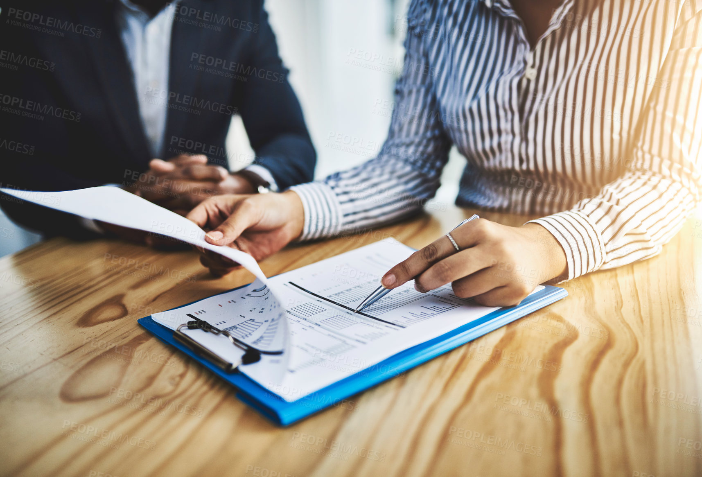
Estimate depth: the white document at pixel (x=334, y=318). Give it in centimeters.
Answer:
50.8 cm.
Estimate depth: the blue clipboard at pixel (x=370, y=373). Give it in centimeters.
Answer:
43.0 cm.
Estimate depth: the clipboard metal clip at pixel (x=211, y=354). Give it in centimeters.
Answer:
45.0 cm.
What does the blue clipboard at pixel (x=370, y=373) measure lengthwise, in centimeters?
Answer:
32.9 cm.
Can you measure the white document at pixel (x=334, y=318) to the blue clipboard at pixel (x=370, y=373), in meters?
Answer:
0.090 m.
